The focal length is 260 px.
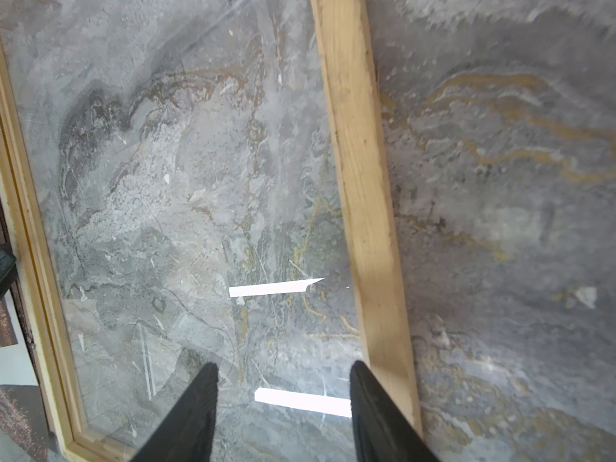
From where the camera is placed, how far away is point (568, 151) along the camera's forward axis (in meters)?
0.091

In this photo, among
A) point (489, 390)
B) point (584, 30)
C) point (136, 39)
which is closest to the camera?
point (584, 30)

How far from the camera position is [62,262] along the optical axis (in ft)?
0.738

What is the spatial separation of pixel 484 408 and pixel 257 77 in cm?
16.6

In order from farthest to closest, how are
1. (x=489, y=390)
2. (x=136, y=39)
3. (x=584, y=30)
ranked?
(x=136, y=39), (x=489, y=390), (x=584, y=30)

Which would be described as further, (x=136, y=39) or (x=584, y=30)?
(x=136, y=39)

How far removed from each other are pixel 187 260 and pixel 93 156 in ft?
0.374

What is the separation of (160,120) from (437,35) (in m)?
0.148

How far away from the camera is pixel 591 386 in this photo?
9.8cm

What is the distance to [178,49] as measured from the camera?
0.461 feet

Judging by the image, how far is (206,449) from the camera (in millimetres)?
79

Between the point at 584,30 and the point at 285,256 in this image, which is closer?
the point at 584,30

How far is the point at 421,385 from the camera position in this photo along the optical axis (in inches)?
4.69

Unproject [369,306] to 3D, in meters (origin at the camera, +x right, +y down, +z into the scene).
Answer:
(0.025, 0.030, 0.114)

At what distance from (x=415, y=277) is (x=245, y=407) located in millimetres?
127

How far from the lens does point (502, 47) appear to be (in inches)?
3.64

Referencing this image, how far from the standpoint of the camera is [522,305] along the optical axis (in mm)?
102

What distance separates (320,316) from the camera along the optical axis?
0.132 m

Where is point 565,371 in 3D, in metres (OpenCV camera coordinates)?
(0.088, 0.045, 0.100)

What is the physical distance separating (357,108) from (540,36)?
0.057 metres

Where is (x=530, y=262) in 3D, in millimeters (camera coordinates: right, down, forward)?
(76, 10, 99)

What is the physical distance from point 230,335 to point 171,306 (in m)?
0.052

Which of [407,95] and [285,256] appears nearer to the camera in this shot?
[407,95]
